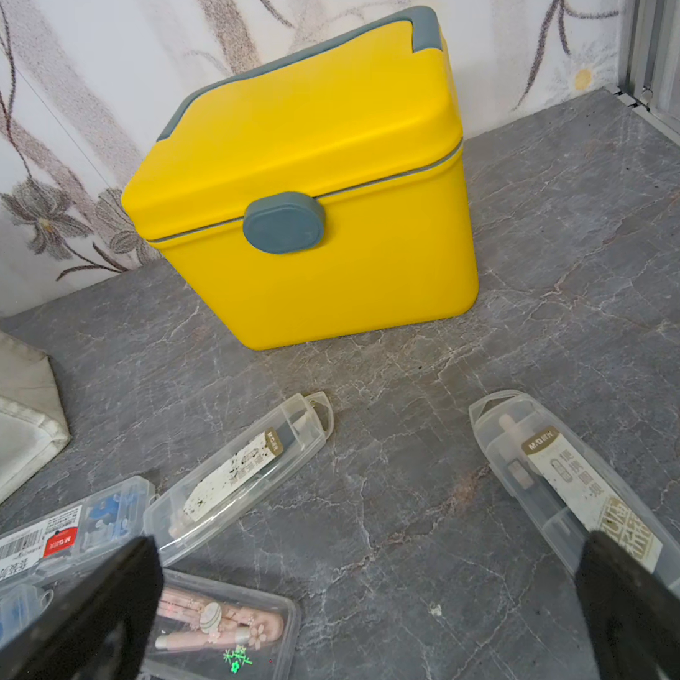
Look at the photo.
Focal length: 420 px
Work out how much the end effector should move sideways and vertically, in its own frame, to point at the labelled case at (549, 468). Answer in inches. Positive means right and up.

(3.8, -2.8)

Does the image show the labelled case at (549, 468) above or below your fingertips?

above

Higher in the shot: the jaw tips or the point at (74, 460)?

the point at (74, 460)

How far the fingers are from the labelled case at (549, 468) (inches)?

6.2

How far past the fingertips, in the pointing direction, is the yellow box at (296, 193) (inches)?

6.9

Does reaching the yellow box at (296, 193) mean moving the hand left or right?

left

